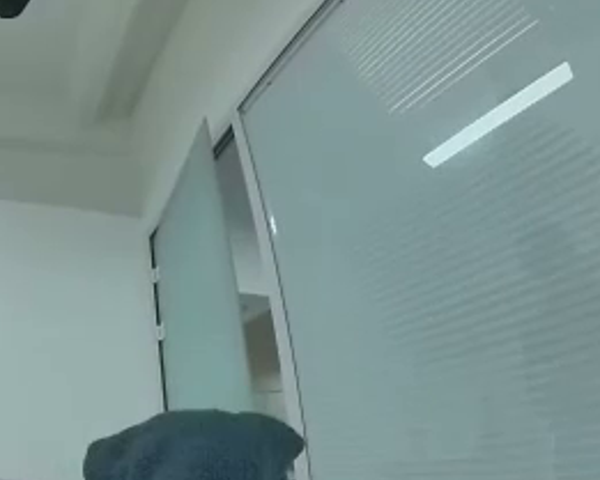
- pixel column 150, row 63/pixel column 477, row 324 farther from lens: pixel column 150, row 63
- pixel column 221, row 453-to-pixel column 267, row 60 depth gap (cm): 113.1
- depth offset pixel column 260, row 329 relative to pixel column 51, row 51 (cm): -78.8
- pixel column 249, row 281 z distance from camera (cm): 103.6
